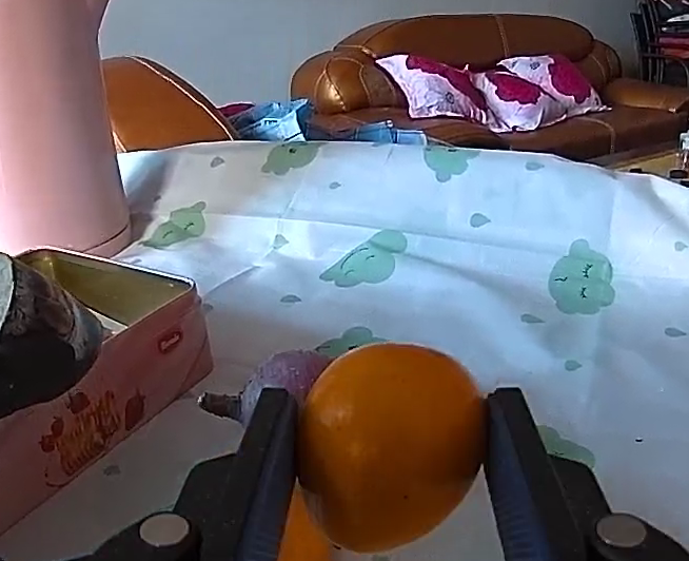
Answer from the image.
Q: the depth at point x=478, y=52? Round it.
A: ~295 cm.
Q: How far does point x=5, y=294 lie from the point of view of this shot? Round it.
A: ~16 cm.
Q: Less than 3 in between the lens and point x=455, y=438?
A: No.
